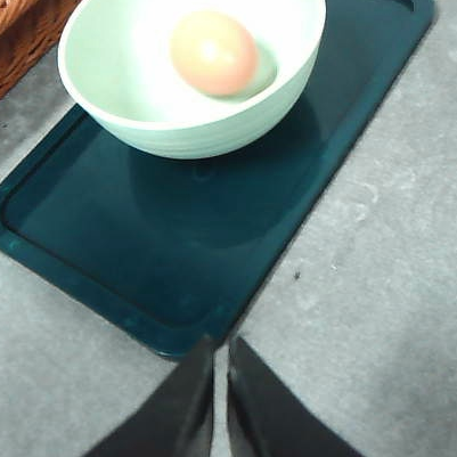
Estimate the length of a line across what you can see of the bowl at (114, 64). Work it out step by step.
Actual size ≈ 12.3 cm
Edge pixels: (58, 57), (315, 57)
Apparent size = 315 − 58 = 257 px
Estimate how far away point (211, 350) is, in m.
0.12
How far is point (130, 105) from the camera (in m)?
0.29
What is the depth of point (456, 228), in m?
0.24
